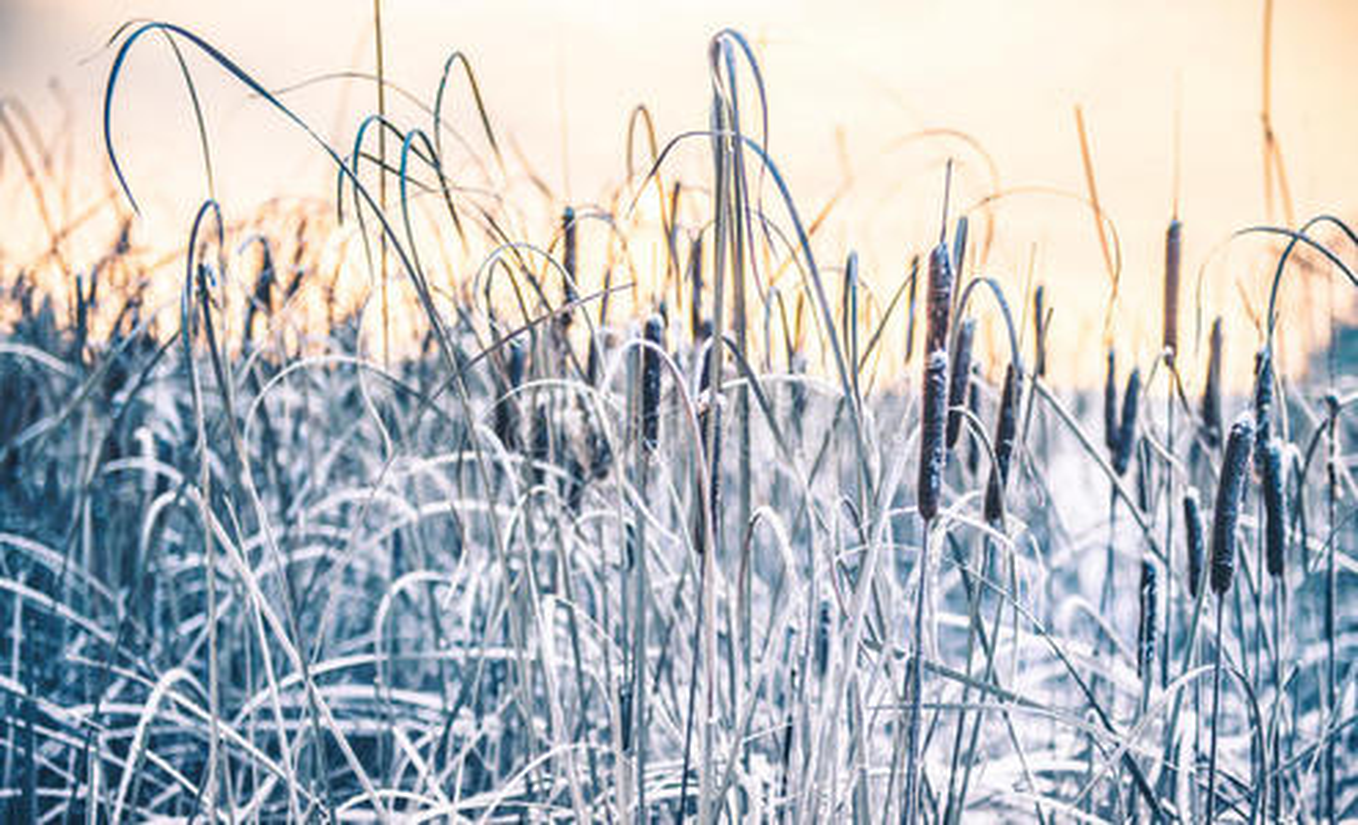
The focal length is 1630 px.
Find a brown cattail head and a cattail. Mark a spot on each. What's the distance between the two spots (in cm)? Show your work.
Brown cattail head: pixel (1230, 501), depth ≈ 145.9 cm
Cattail: pixel (936, 386), depth ≈ 132.9 cm
Gap in the image plane ≈ 30.1 cm
Depth gap = 145.9 − 132.9 = 13.0 cm
Total distance = √(gap in the image plane² + depth gap²) = √(30.1² + 13.0²) = 32.8 cm
